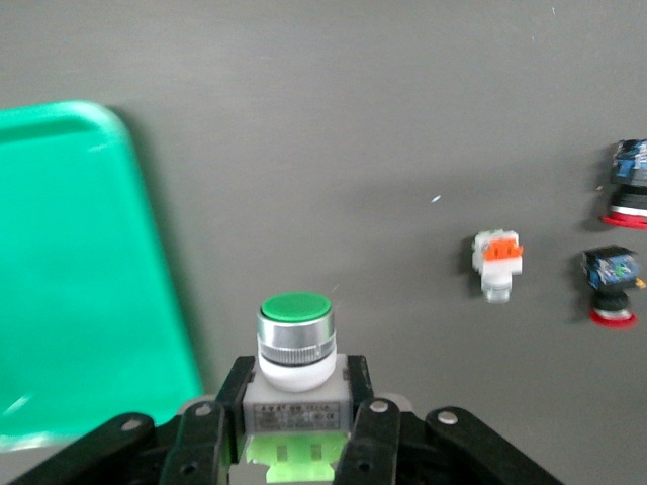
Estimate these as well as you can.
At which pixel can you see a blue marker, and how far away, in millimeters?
I can't tell, because I don't see any blue marker.
At which pixel can you see the green cap, and how far away, in millimeters?
x=296, y=307, 143 millimetres
how far between the spot at pixel x=620, y=155 and the green tray at x=81, y=272
Use a full sentence.
The real-world distance between the spot at pixel x=620, y=155 and the green tray at x=81, y=272 is approximately 522 millimetres.
